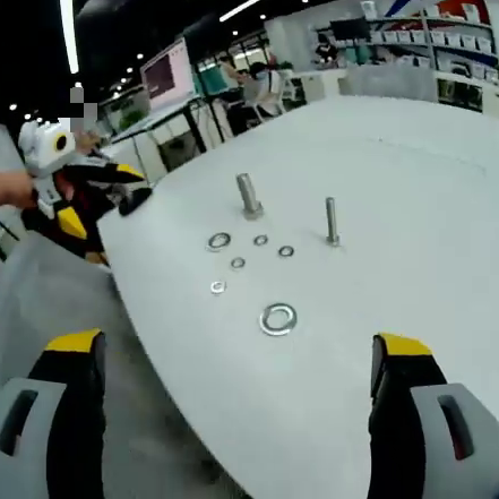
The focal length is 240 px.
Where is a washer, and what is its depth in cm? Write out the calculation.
Location: (278, 320)
Edge pixels: (259, 320), (297, 320)
Span in the image = 297 - 259 = 38 px
Actual span ~ 3.6 cm
Depth = focal length * actual span / span in the image = 240 * 3.6 / 38 = 22.7 cm
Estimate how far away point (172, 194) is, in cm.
49.2
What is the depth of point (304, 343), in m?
0.187
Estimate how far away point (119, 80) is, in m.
3.098
